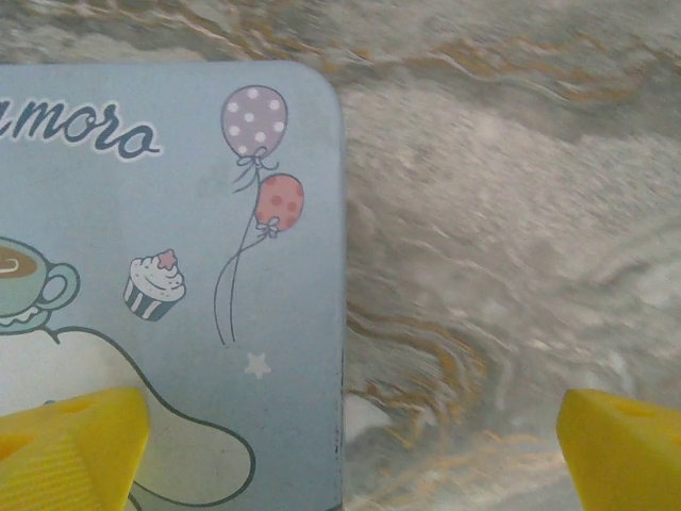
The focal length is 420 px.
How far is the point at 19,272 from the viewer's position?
0.094 metres

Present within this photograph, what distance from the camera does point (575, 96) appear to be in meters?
0.168

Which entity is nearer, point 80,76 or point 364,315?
point 80,76

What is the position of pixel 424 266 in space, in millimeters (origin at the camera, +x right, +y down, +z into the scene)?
(31, 4, 168)

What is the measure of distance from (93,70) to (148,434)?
8.4 centimetres

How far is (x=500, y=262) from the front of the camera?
0.167m

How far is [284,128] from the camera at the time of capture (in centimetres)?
9.5

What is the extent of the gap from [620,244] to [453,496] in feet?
0.394

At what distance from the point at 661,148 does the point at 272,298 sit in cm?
16.9

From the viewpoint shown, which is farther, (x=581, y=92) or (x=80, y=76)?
(x=581, y=92)

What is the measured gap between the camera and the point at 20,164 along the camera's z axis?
0.308 ft

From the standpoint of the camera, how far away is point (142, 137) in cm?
9.4

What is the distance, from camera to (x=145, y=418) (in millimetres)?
93

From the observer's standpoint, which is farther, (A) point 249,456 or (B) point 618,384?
(B) point 618,384

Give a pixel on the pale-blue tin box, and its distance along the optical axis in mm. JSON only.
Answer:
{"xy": [170, 213], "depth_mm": 94}

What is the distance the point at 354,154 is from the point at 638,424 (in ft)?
0.427

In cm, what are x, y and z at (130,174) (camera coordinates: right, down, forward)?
(-4.9, -1.9, 9.4)

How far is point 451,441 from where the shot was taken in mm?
164
